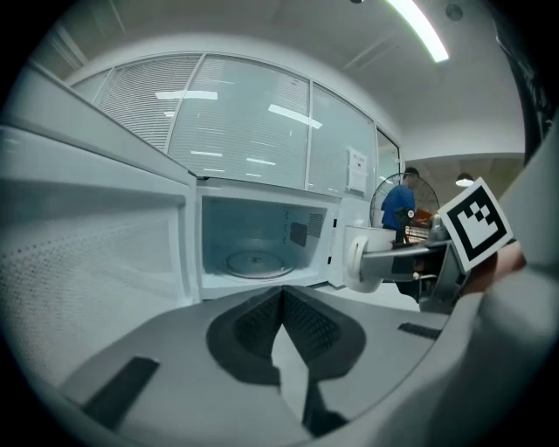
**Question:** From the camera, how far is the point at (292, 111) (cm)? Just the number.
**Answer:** 93.8

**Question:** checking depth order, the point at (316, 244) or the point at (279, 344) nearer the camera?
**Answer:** point at (279, 344)

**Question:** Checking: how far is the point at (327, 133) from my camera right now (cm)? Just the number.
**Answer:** 109.1

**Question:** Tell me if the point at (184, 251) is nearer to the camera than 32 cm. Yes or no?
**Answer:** Yes.

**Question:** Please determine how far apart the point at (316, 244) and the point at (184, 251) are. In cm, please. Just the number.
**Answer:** 29.8

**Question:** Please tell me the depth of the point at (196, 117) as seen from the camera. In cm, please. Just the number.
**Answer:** 69.9

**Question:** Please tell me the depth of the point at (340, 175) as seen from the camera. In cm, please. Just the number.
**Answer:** 119.8

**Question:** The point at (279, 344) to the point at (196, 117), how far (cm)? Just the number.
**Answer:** 123.6

